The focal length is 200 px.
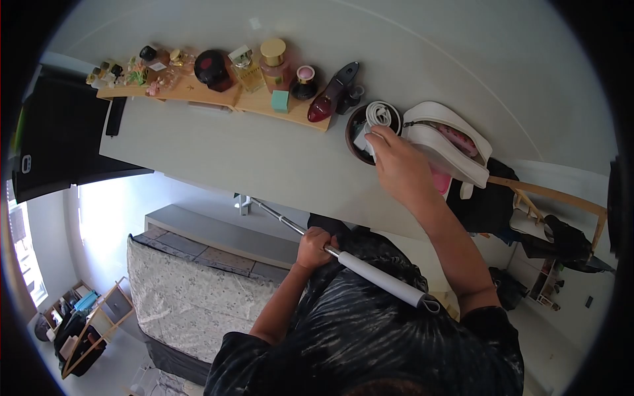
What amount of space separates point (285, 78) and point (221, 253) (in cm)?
97.9

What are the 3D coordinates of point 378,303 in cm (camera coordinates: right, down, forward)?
(10.9, 16.2, 30.3)

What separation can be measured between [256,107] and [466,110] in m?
0.452

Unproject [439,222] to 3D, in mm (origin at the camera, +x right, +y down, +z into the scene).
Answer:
(203, 24, 282)

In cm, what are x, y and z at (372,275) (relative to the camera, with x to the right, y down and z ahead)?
(11.6, 13.5, 38.0)

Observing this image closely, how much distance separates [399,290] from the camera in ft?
1.036

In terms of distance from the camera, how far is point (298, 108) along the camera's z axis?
1.342 ft

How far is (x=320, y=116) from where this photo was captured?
0.404m

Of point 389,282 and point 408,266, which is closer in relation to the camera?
point 389,282

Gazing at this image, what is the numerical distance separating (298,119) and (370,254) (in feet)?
1.225

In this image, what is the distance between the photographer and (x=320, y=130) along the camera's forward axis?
0.444 metres

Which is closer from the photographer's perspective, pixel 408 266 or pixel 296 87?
pixel 296 87

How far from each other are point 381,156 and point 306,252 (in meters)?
0.309

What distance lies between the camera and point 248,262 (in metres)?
1.051

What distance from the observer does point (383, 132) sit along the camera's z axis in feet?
1.060

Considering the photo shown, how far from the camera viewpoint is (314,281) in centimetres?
50.5

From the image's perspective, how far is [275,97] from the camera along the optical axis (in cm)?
32.9

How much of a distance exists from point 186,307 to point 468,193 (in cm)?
129.6

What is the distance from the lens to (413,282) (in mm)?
373

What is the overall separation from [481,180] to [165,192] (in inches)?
67.10
